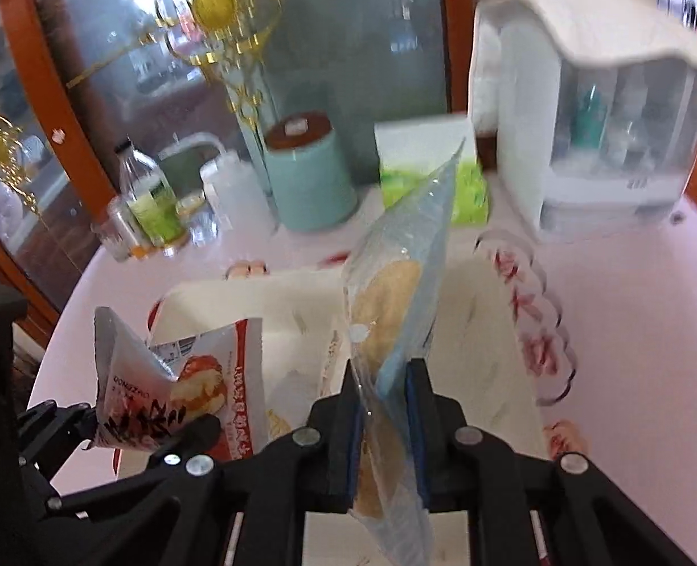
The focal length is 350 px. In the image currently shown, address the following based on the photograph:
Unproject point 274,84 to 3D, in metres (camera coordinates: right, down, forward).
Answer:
(-0.111, -0.277, 0.426)

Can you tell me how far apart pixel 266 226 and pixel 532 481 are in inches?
18.21

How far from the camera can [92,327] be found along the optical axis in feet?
1.47

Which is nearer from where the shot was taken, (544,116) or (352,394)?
(352,394)

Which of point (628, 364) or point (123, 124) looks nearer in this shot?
point (628, 364)

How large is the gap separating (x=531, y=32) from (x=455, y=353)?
0.31 metres

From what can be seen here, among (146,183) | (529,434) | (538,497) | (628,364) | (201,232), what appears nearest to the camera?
(538,497)

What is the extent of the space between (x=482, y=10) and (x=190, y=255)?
0.51 m

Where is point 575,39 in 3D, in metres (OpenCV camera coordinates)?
(0.171, -0.193, 0.178)

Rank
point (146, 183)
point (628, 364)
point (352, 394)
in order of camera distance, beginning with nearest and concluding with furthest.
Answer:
point (352, 394), point (628, 364), point (146, 183)

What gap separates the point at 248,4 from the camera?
327 mm

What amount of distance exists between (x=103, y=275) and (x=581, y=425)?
2.405 ft

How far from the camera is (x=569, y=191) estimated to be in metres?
0.29

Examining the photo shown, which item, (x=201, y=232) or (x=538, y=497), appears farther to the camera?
(x=201, y=232)

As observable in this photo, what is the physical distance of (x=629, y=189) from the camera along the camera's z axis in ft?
0.91

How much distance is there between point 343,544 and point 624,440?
256mm

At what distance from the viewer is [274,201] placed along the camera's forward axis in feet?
1.54

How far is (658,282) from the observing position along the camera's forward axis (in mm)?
296

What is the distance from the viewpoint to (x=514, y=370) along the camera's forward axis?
217 millimetres

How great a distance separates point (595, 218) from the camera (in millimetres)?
336

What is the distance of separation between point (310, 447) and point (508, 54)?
0.40 metres

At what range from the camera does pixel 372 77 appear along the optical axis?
0.42m

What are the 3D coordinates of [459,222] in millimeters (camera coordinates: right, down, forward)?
(135, -74, 406)
